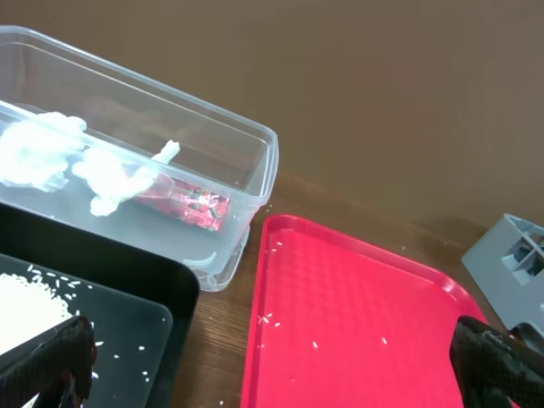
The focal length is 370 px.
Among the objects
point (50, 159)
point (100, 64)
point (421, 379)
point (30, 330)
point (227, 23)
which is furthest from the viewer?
point (227, 23)

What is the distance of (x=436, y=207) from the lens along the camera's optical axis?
2.132 feet

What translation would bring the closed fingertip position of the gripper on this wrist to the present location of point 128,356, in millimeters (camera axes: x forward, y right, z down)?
(159, -100, 72)

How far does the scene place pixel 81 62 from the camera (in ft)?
1.376

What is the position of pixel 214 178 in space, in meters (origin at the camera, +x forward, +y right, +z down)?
(0.483, -0.075, -0.033)

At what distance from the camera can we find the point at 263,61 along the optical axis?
0.546m

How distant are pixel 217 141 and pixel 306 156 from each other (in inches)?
8.11

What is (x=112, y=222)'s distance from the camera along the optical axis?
35.1cm

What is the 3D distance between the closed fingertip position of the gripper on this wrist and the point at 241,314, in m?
0.245

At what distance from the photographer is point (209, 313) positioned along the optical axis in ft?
1.037

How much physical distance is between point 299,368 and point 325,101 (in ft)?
1.321

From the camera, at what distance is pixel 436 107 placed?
563mm

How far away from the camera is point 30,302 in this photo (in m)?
0.258

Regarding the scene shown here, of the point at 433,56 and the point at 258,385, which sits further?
the point at 433,56

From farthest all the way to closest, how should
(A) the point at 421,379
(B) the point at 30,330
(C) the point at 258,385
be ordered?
(A) the point at 421,379 > (C) the point at 258,385 > (B) the point at 30,330

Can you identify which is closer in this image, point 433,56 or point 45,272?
point 45,272

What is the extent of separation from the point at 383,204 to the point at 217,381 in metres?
0.470

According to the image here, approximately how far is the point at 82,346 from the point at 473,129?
2.065ft

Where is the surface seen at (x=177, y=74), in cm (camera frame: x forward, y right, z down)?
(56.2, -14.4, -19.8)

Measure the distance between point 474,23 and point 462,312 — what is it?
395mm

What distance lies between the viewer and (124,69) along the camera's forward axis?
421 mm

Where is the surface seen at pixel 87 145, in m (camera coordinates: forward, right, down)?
(0.272, -0.136, -0.043)

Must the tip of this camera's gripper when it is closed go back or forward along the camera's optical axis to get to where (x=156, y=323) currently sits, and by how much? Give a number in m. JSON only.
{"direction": "forward", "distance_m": 0.189}

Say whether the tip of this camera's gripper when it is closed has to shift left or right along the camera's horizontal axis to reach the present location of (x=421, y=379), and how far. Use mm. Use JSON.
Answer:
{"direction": "right", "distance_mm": 141}

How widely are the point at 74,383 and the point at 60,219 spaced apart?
283 millimetres

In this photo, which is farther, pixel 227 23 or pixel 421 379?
pixel 227 23

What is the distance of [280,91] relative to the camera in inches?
22.29
